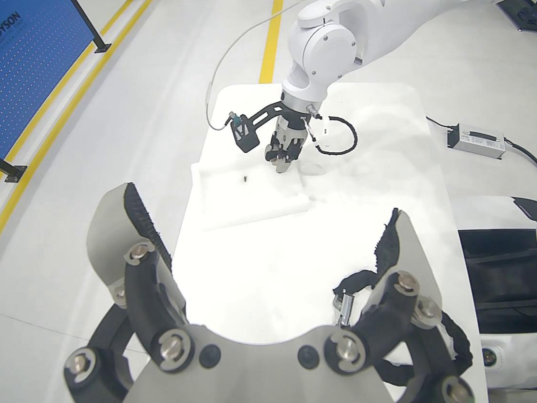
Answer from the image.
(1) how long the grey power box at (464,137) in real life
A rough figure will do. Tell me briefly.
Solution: Roughly 1 ft at its longest.
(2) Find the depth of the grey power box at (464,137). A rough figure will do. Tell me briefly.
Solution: Depth: 4 ft.
